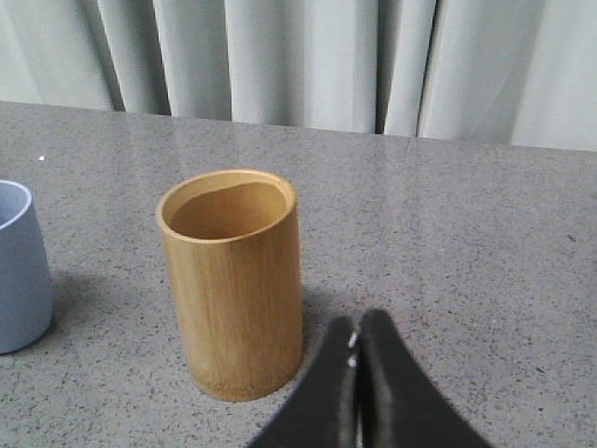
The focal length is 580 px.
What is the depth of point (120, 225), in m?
0.544
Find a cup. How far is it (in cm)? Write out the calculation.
Location: (227, 221)
Edges: (225, 171), (235, 400)
Apparent size = √((235 − 225)² + (400 − 171)²) = 229 px
Actual size ≈ 14.6 cm
Depth = focal length × actual size / apparent size = 580 × 14.6 / 229 = 37.0 cm
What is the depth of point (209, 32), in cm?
73.2
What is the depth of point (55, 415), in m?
0.365
